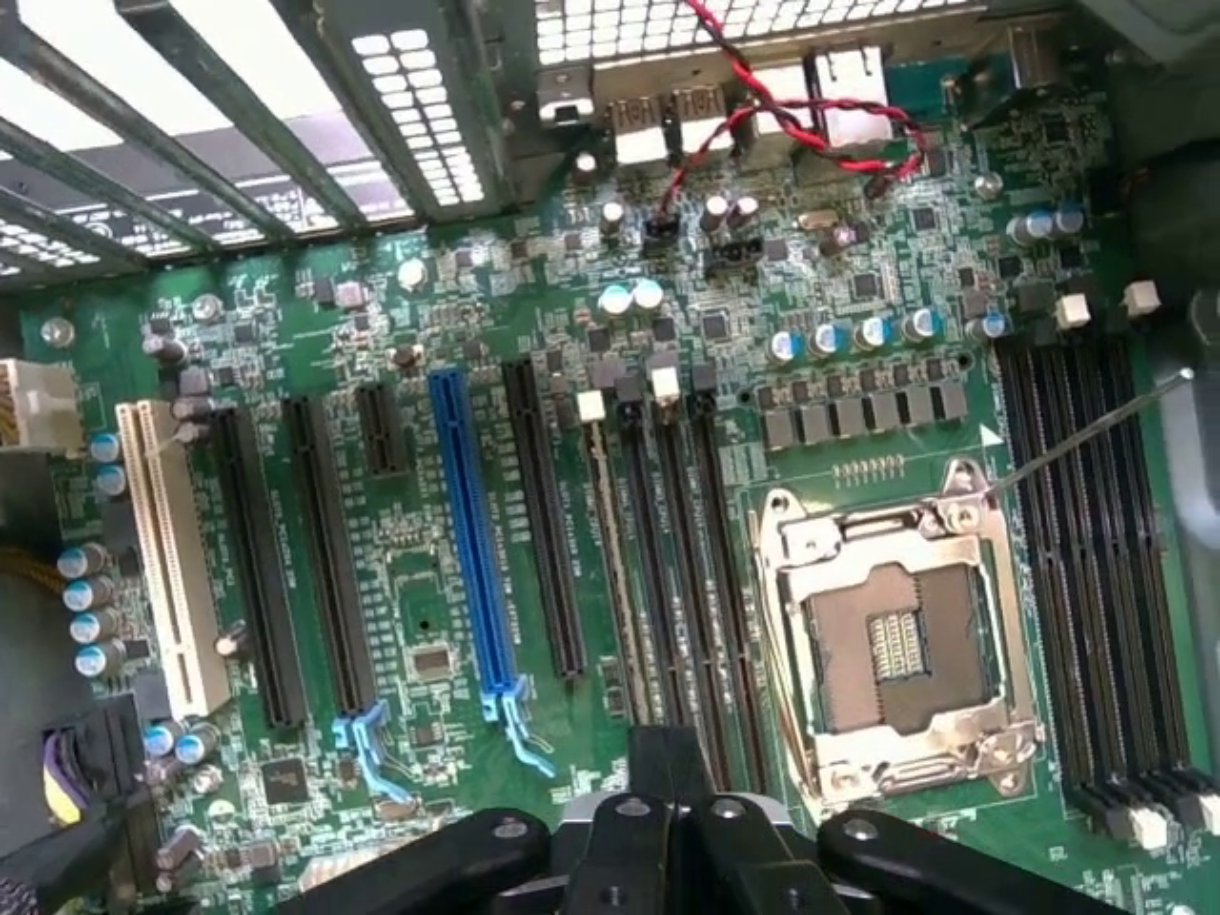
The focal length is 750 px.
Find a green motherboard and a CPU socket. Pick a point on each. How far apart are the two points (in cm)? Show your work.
Green motherboard: pixel (340, 338), depth ≈ 21.4 cm
CPU socket: pixel (891, 609), depth ≈ 22.0 cm
Offset in the image plane ≈ 17.8 cm
Depth offset = 22.0 - 21.4 = 0.6 cm
Distance = sqrt(offset in the image plane^2 + depth offset^2) = sqrt(17.8^2 + 0.6^2) = 17.8 cm
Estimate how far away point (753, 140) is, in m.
0.20
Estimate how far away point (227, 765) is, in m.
0.21
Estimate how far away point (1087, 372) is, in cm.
21.9
